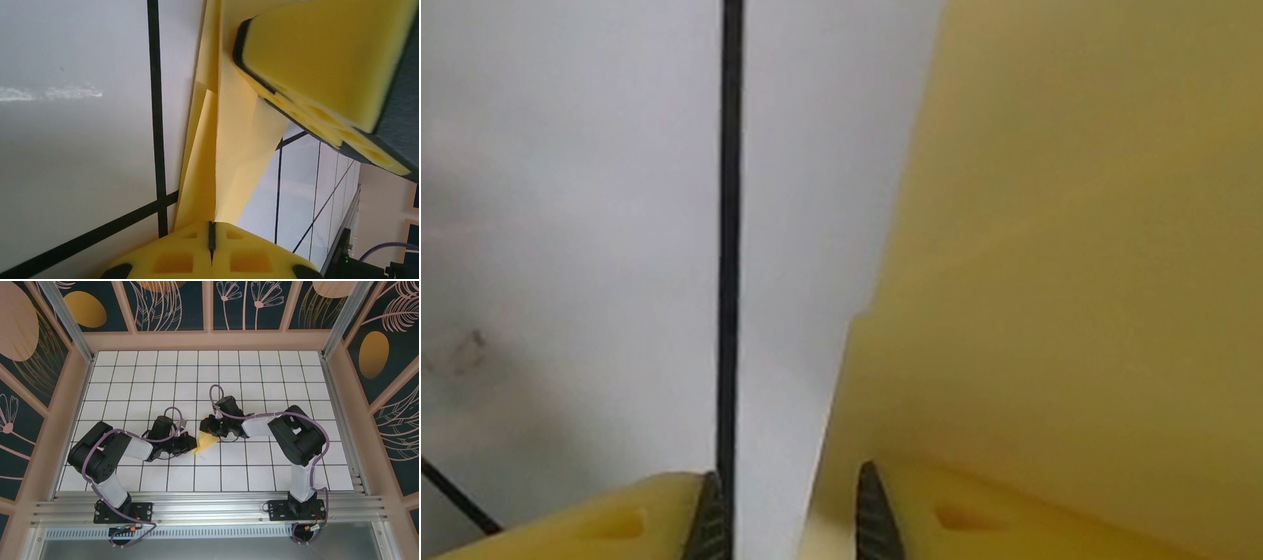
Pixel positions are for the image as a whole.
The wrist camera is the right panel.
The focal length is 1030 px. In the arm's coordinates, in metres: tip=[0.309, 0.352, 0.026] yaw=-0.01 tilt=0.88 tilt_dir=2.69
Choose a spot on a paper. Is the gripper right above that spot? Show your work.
Paper: pixel (1238, 84)
Going straight down, the gripper lands at: (861, 489)
Gap right in the picture ~ 0.036 m
Gap up in the picture ~ 0.041 m
Picture right, in the arm's axes = (cos(yaw), sin(yaw)) = (cos(-0.01), sin(-0.01)) = (1.000, -0.010)
Picture up, in the arm's axes = (-sin(yaw), cos(yaw)) = (0.010, 1.000)
Move = gap right * picture right + gap up * picture up = 0.036 * (1.000, -0.010) + 0.041 * (0.010, 1.000) = (0.036, 0.041) m
Goal = tip + move = (0.309, 0.352) + (0.036, 0.041) = (0.345, 0.393) m
Length of the move = sqrt(0.036**2 + 0.041**2) = 0.055 m
Lined up (within 0.02 m)? 0.055 >= 0.02, so no
